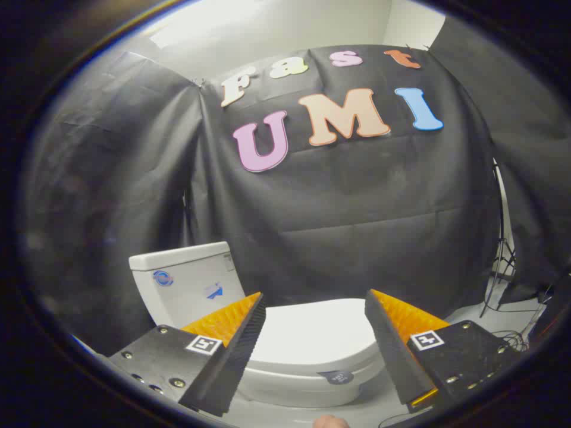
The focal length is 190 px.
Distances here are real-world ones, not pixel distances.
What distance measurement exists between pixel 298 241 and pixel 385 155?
0.508 metres

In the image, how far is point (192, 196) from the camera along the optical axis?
858mm

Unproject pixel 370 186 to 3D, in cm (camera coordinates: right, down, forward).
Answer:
(30.5, -11.9, 65.6)

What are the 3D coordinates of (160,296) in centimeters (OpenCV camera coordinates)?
(-28.1, 19.5, 31.9)

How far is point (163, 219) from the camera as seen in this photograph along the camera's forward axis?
0.709m

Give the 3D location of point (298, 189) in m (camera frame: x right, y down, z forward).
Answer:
(0.051, -0.108, 0.756)

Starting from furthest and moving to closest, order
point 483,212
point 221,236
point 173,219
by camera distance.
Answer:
point 221,236
point 173,219
point 483,212

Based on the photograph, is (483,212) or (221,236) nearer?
(483,212)

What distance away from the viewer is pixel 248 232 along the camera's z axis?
2.750ft

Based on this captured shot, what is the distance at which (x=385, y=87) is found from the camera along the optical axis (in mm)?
621

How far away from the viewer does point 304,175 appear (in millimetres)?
750

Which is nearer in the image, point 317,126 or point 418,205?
point 418,205

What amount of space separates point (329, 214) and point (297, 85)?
0.734 metres

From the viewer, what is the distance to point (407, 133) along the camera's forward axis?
0.602m

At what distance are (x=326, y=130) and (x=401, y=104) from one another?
0.373m

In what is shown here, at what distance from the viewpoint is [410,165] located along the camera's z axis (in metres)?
0.600

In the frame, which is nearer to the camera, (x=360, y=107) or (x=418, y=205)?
(x=418, y=205)

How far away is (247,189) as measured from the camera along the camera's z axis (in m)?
0.842

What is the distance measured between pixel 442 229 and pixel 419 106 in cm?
61.7

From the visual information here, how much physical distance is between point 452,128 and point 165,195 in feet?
4.179

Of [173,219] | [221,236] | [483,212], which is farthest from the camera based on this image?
[221,236]

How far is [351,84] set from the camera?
67.4cm

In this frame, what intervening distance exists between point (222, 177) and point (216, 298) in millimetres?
630
